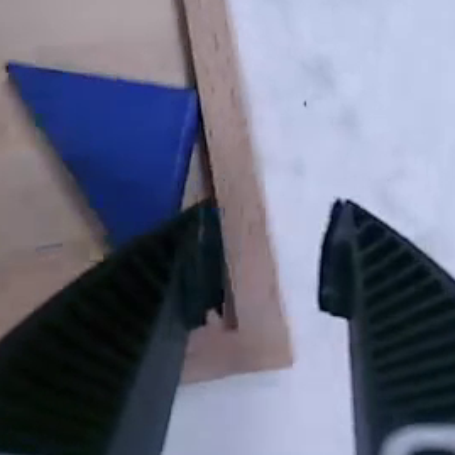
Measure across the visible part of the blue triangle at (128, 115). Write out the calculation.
Physical size ≈ 3.3 cm
Opposite edges: (59, 158), (178, 86)
Apparent size = √((178 - 59)² + (158 - 86)²) = 139 px
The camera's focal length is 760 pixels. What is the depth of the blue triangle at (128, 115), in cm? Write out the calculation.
Distance = focal length × physical size / apparent size = 760 × 3.3 / 139 = 18.0 cm
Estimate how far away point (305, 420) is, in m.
0.168
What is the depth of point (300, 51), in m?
0.183
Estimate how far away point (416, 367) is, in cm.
9.5
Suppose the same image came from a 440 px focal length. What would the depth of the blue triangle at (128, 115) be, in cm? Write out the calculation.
Distance = focal length × physical size / apparent size = 440 × 3.3 / 139 = 10.4 cm
